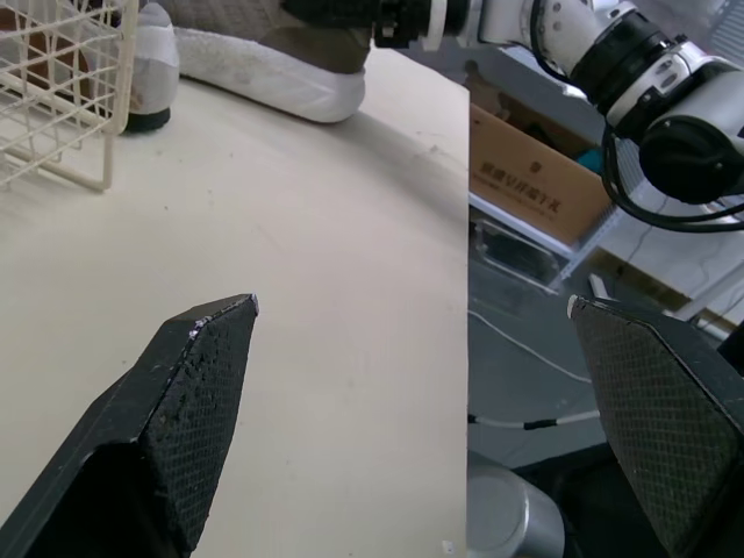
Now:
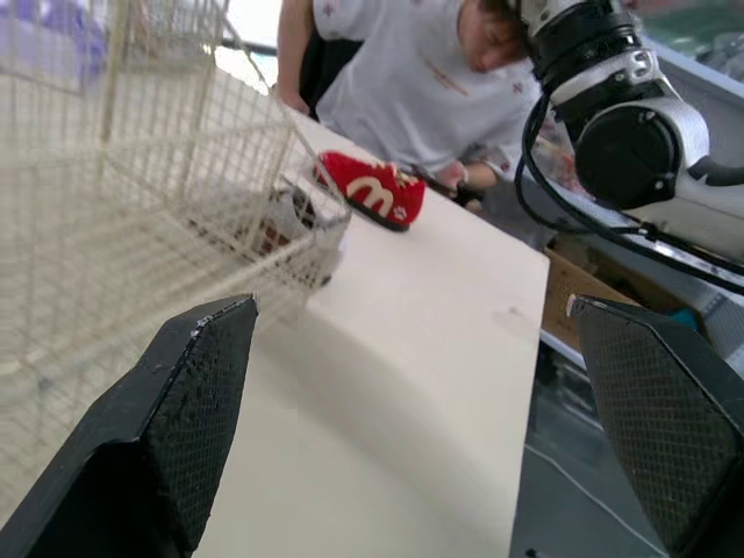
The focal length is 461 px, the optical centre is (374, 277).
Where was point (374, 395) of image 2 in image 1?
[249, 280]
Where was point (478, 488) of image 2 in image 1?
[415, 386]
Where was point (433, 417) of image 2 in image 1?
[341, 298]
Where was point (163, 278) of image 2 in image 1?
out of view
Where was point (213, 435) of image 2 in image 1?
on the gripper
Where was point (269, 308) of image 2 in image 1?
[49, 166]
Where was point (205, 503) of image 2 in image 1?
on the gripper
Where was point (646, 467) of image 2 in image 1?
on the gripper
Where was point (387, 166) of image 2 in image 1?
out of view
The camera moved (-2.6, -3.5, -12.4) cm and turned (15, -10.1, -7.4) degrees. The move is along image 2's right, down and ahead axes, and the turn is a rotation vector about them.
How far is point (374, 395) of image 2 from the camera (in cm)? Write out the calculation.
Same point in image 1: (249, 280)
Lens distortion: small
Without the rotation = (249, 280) rotated by (-15, 10.1, 7.4) degrees = (324, 390)
Disparity in x = 324 - 374 = -50 px
Pixels from centre = 324 - 374 = -50 px
Depth = (focal length · move right - pixels from centre · move ahead) / disparity = (461 · (-2.6) - (-50) · (-12.4)) / (-50) = (-1198.6 - 620) / (-50) = -1818.6 / (-50) = 36.4 cm
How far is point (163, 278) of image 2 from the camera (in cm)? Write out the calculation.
Same point in image 1: out of view, so can't triangulate
Depth ≈ 36.0 cm
